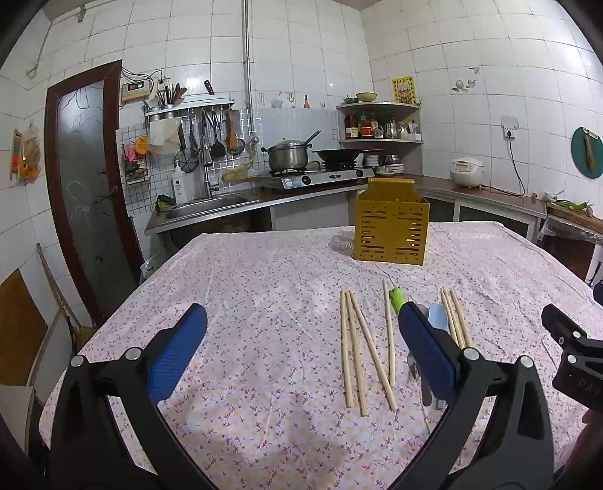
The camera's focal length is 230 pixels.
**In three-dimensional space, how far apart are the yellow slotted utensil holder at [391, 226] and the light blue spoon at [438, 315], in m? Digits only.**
0.208

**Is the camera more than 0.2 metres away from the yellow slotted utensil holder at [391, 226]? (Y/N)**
Y.

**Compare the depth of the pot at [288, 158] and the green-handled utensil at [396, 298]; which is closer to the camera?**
green-handled utensil

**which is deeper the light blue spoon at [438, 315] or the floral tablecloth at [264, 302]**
floral tablecloth

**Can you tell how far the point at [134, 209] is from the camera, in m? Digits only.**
1.246

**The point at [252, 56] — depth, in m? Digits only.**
1.317

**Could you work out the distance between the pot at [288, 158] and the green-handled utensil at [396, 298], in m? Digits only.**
1.151

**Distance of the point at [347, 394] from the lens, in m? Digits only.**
0.199

